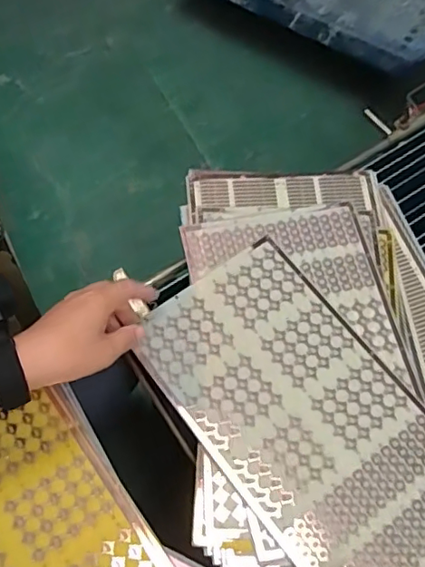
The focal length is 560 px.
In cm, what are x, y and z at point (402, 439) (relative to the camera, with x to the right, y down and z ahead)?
(16.6, 14.1, 51.4)

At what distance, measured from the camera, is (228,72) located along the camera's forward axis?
4.259ft

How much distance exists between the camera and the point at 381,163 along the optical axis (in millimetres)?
652

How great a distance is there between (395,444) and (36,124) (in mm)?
993

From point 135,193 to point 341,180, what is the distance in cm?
60.8

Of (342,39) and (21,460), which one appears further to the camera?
(342,39)

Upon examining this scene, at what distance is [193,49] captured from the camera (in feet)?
4.320

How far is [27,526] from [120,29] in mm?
1189

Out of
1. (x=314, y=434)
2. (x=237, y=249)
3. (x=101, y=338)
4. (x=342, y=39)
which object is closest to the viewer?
(x=101, y=338)

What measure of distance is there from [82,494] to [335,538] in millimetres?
215

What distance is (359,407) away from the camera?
52.2 centimetres

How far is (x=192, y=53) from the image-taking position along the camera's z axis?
1312 mm

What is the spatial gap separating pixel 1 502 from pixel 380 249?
435 millimetres

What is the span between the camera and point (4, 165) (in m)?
1.136

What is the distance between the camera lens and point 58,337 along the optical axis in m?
0.409

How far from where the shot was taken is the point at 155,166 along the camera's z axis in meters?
1.183

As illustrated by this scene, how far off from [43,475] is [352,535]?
0.869ft

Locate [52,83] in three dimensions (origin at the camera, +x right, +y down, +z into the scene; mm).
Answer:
(-364, -440, 1249)

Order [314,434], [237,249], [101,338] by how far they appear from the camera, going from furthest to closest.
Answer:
[237,249]
[314,434]
[101,338]

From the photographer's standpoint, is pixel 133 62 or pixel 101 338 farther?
pixel 133 62

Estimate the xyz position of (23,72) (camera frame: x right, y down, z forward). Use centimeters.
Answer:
(-42.9, -46.8, 124.7)

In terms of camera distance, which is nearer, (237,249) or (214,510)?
(214,510)

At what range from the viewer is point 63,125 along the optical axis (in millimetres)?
1195
